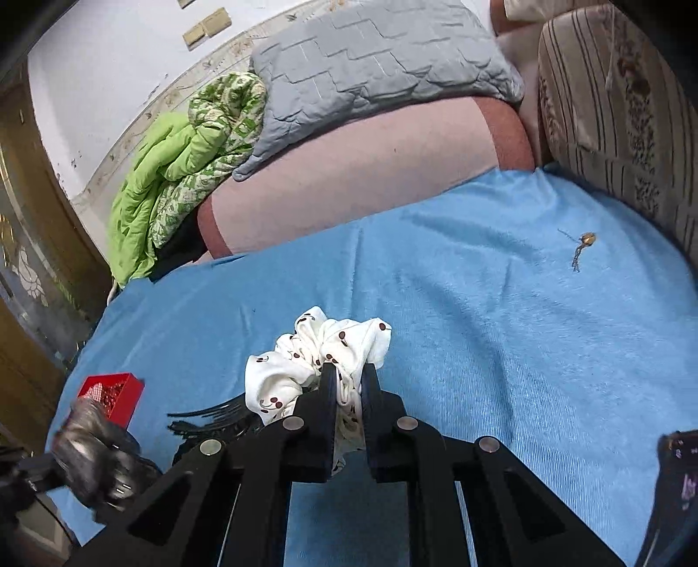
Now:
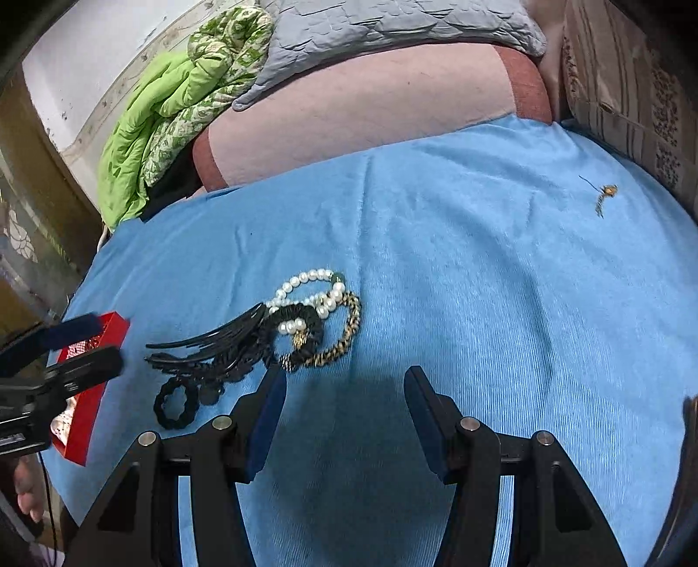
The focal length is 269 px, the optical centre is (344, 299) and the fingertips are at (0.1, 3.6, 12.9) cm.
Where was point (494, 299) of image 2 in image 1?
[464, 375]
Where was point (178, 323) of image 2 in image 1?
[192, 391]
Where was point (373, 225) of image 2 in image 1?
[362, 307]
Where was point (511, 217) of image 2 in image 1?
[487, 291]
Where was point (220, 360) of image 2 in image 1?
[232, 428]
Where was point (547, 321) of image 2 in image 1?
[510, 391]
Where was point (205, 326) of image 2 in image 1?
[216, 398]
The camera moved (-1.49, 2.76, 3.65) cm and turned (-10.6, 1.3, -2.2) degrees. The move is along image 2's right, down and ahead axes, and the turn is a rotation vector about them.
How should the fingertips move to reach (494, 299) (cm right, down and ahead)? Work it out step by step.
Match in image 1: (464, 375)
Lens distortion: too large to triangulate
Depth ≈ 16.6 cm
Right of the camera ≈ 10.4 cm
Down from the camera ≈ 0.0 cm
From the fingertips = (right, down, depth) - fingertips = (10.4, 0.0, 16.6) - (0.1, 3.6, 12.9) = (10.3, -3.6, 3.7) cm
Would closing now pinch that exact spot? no
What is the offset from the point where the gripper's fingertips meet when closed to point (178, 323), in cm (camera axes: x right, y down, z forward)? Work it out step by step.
Match in image 1: (192, 391)
Lens distortion: too large to triangulate
Depth ≈ 26.8 cm
Right of the camera ≈ -19.2 cm
Down from the camera ≈ 2.8 cm
From the fingertips = (right, down, depth) - fingertips = (-19.2, 2.8, 26.8) - (0.1, 3.6, 12.9) = (-19.3, -0.8, 13.9) cm
Would closing now pinch that exact spot? no
